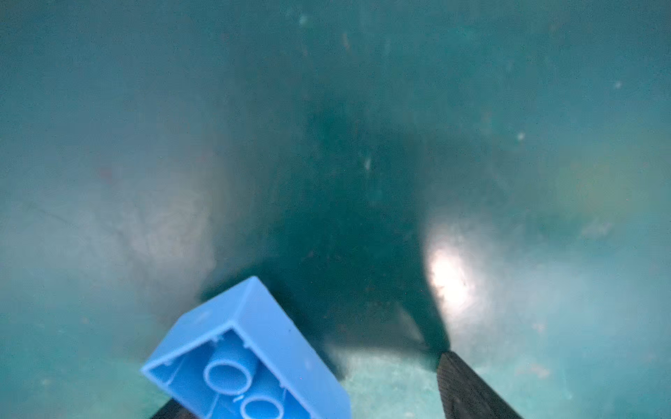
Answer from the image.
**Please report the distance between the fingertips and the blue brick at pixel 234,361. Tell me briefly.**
Around 43mm to the blue brick at pixel 234,361.

